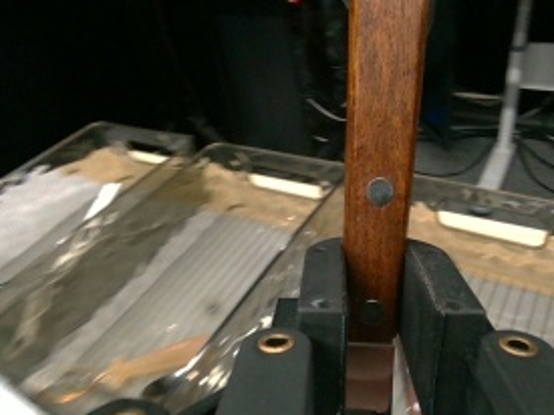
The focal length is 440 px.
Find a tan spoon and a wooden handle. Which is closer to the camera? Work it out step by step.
Tan spoon: pixel (172, 357), depth ≈ 32.2 cm
Wooden handle: pixel (385, 21), depth ≈ 7.6 cm
Depths: 7.6 < 32.2
Closer to the camera: wooden handle
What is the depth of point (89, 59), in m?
1.16
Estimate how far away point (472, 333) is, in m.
0.07
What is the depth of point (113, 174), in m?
0.54
